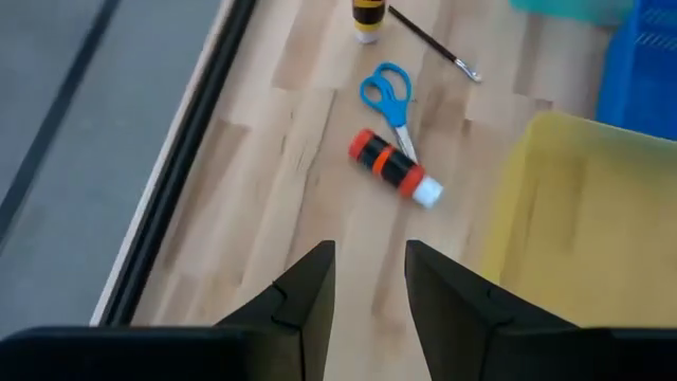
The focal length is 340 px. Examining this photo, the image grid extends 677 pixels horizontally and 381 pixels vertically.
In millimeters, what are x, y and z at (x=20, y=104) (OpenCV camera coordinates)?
(-1369, -382, 1448)

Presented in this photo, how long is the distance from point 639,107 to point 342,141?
1.041 feet

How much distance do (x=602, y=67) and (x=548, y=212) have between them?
178mm

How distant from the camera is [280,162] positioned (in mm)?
372

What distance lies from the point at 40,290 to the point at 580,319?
1.673 m

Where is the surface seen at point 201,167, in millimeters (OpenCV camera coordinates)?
(-154, -29, 377)

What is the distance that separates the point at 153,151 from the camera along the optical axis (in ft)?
4.424

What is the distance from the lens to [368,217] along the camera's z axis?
35.4 centimetres

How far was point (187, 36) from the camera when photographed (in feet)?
4.762

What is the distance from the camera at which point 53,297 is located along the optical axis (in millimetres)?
1262

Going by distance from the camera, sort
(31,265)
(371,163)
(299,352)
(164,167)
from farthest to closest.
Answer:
(31,265) > (164,167) > (371,163) > (299,352)

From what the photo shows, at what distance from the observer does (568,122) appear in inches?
11.79

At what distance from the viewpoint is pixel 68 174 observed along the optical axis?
1.362 m

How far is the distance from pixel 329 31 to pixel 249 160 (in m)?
0.180

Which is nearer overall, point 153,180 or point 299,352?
point 299,352

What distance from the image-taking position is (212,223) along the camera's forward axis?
0.362m

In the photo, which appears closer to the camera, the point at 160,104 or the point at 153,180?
the point at 153,180

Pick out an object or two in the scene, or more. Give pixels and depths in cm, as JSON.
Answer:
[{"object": "red paint bottle", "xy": [394, 168], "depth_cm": 33.2}]
